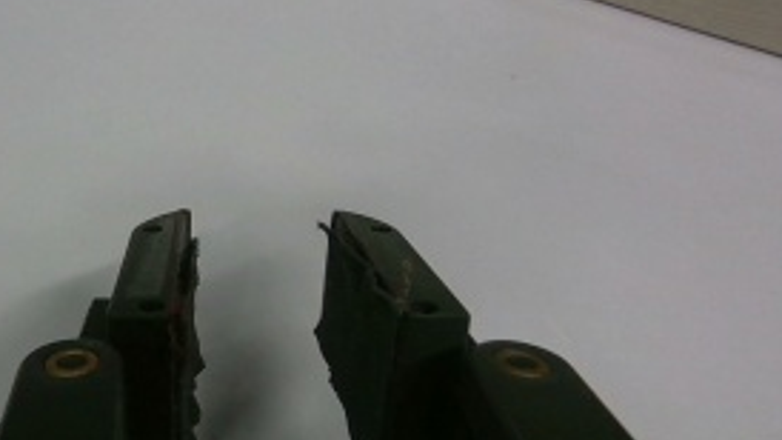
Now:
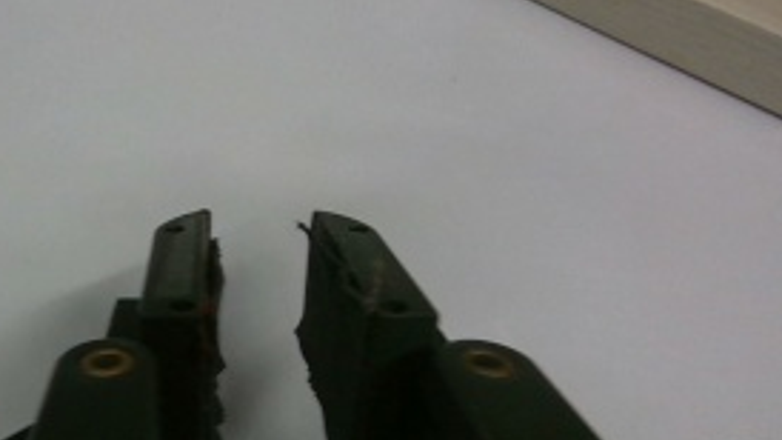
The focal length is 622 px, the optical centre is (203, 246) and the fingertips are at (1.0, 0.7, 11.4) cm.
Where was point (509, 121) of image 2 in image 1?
[552, 123]
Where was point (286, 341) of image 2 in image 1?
[304, 341]
